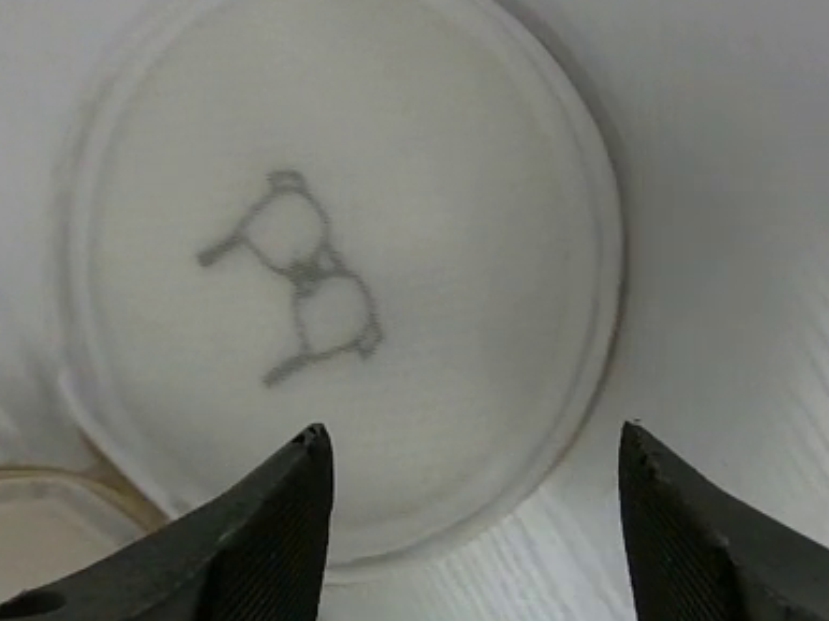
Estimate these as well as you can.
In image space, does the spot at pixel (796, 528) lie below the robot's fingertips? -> yes
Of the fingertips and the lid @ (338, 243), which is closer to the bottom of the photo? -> the fingertips
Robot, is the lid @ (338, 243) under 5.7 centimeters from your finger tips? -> no
